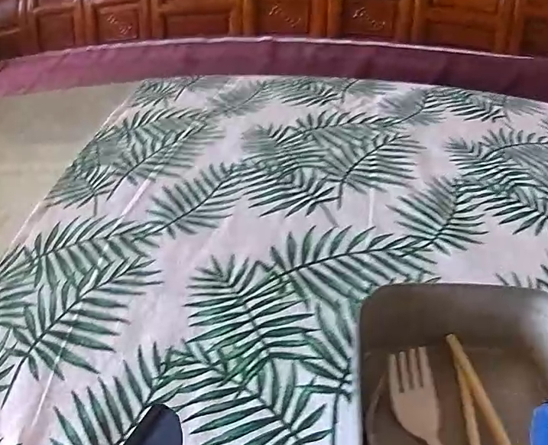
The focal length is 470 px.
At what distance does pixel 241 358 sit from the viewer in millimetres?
269

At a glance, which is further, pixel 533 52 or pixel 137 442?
pixel 533 52

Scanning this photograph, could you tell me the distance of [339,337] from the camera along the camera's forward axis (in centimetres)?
27.7

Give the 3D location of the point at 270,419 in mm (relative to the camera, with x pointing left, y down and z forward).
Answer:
(4, 104, 236)

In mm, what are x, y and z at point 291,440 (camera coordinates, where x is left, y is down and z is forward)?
(-6, 112, 224)

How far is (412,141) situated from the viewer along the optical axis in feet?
1.526

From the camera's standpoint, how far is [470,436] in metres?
0.211

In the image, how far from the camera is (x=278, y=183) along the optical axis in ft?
1.344

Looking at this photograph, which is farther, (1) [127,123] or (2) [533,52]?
(2) [533,52]

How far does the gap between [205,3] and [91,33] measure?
36.2cm

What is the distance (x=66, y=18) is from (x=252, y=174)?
118.7 centimetres

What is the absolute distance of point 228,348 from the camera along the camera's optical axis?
275 millimetres

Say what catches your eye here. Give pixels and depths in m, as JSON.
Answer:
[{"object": "leaf-print tablecloth", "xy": [237, 186], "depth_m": 0.410}, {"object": "metal tray", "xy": [481, 293], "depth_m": 0.232}]

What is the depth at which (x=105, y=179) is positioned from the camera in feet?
1.431

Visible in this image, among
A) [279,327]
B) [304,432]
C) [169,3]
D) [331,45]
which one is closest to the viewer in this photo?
[304,432]

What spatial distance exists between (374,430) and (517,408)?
0.278ft

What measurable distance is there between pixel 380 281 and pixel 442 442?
12.4 cm

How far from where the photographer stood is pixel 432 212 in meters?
0.367
